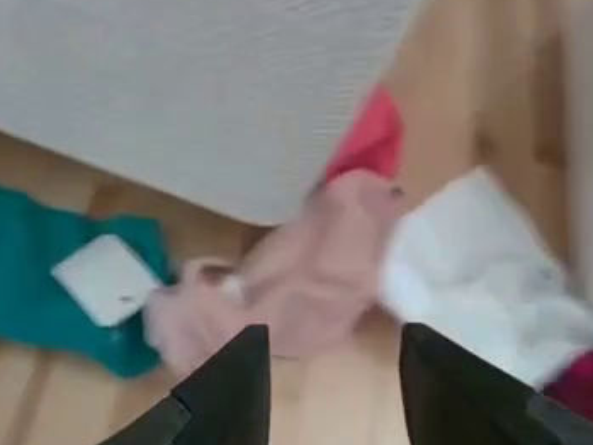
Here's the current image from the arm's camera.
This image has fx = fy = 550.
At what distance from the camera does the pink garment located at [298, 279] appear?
about 29 centimetres
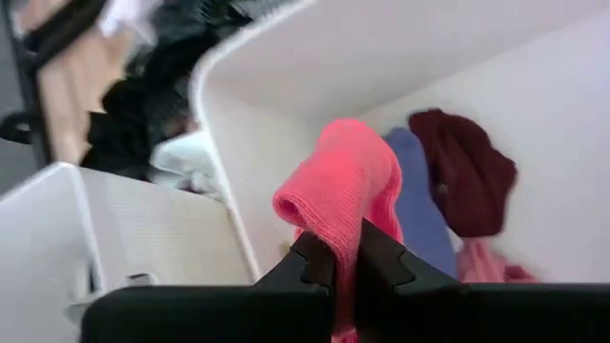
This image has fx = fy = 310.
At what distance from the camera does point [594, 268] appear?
about 27 centimetres
